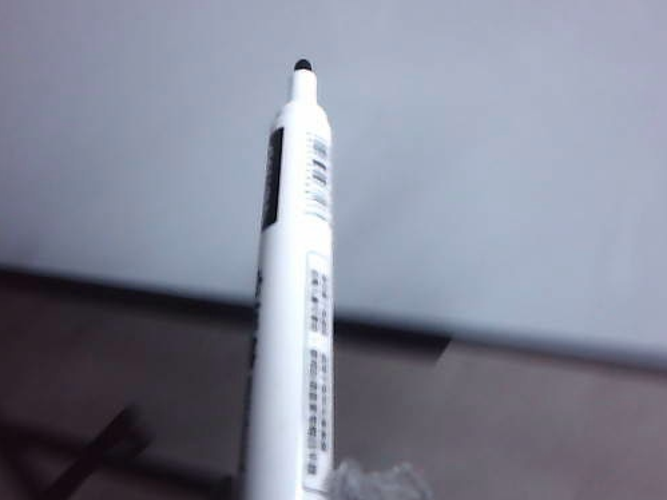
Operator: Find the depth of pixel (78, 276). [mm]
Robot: 719 millimetres
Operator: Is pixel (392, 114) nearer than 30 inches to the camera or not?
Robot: yes
